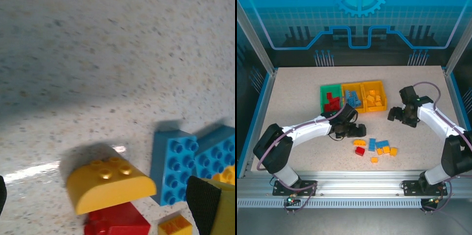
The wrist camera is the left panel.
The red brick at (117,225) is on the left or the right of the end effector? Answer in JSON. Answer: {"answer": "right"}
Need the vertical delta between the gripper's pointing axis and the red brick at (117,225) in end-effector coordinates. Give it in inches. Answer in JSON. Use signs: + is up. Answer: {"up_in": -2.5}
Sideways move to line up with the rounded yellow brick at (110,182), please. Give it in inches. Answer in JSON. Count right as positive. Answer: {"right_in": 0.4}
How far to go forward till I'm level with the red brick at (117,225)? Give it in inches. Answer in JSON. Answer: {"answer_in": 0.9}
How much farther forward along the tool axis is the rounded yellow brick at (110,182) than the fingertips? Give it in inches. Answer in JSON. Answer: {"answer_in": 1.1}
